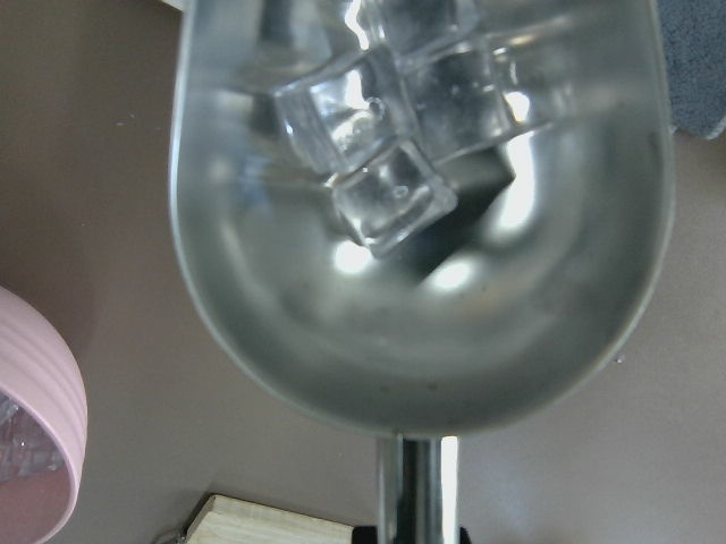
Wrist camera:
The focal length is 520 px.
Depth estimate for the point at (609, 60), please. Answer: approximately 20.1 centimetres
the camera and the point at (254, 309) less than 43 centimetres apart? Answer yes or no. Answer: yes
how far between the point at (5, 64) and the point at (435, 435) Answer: approximately 26.7 centimetres
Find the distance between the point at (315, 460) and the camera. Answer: approximately 43.1 centimetres
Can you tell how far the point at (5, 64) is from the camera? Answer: approximately 24.9 centimetres
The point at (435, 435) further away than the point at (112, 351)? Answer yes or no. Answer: no
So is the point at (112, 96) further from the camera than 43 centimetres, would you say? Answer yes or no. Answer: no
